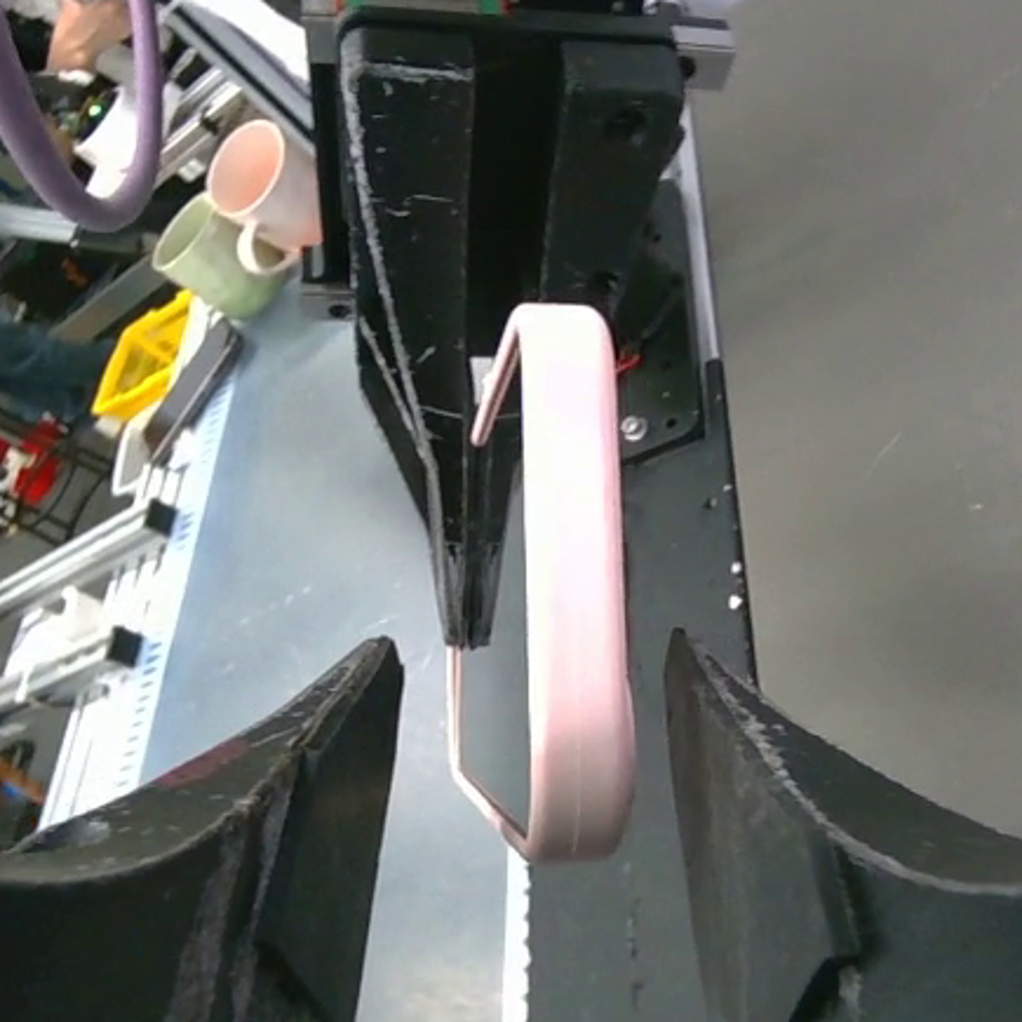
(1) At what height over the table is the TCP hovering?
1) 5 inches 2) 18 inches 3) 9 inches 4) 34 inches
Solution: 3)
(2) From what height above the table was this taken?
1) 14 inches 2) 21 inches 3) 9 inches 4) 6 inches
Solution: 1)
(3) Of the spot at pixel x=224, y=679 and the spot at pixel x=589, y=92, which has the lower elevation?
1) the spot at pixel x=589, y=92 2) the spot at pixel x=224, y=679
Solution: 2)
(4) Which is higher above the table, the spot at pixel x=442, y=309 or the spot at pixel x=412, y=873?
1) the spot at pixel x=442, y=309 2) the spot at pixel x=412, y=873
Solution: 1)
